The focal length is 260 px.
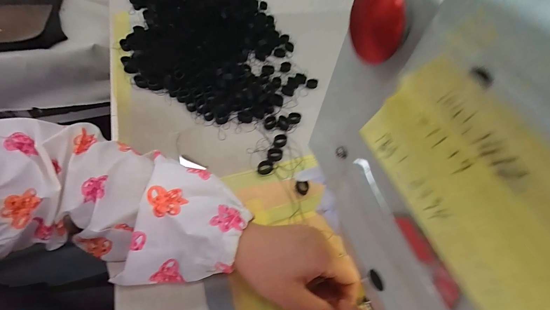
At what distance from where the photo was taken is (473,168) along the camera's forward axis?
0.071 metres

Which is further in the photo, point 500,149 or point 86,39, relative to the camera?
point 86,39

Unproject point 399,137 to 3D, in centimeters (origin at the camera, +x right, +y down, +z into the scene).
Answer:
(4.3, -0.6, 8.9)

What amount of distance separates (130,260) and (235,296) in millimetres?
100

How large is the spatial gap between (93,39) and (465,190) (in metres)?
0.793

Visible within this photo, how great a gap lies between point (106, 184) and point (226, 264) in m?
0.124

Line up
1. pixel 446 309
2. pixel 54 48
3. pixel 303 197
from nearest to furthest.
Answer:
pixel 446 309
pixel 303 197
pixel 54 48

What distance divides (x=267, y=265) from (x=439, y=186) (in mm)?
163

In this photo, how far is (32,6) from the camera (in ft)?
1.953

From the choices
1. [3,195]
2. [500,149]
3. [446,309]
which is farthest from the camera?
[3,195]

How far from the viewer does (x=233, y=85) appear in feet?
1.264

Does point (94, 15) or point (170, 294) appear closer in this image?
point (170, 294)

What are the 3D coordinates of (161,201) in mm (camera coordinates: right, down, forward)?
(-92, 38, 210)

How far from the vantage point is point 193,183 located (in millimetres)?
230

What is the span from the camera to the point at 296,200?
0.996 ft

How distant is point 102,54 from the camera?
0.555m

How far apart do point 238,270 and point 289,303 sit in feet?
0.157

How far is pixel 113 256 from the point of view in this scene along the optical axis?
0.243 meters

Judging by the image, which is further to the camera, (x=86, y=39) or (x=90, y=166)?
(x=86, y=39)

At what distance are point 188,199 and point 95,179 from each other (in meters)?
0.078

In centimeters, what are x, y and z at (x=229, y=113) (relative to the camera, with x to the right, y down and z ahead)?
(-6.3, -5.9, 36.4)

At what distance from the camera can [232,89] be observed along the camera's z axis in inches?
15.09

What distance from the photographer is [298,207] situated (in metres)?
0.297
